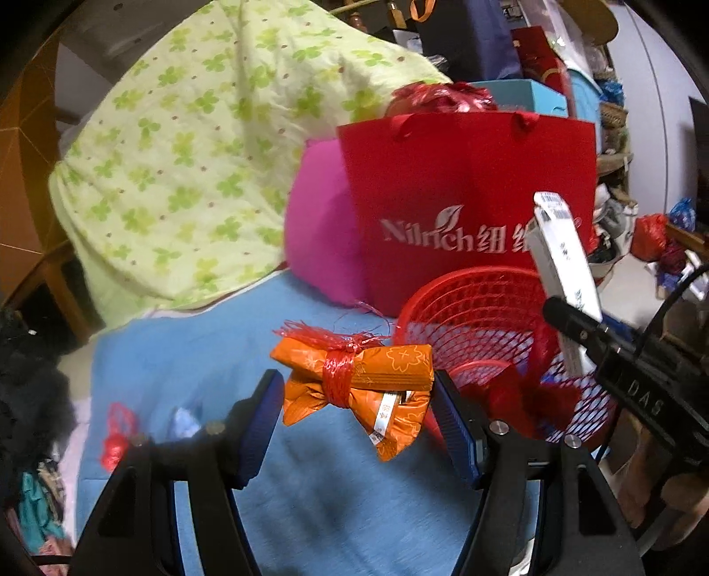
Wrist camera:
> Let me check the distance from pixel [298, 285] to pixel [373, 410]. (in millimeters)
607 mm
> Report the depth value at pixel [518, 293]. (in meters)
0.293 m
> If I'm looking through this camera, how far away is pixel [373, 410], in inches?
4.1 in
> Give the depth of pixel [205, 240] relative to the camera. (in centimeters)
84.0 cm
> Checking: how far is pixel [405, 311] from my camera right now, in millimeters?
258 mm
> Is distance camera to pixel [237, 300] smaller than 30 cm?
no
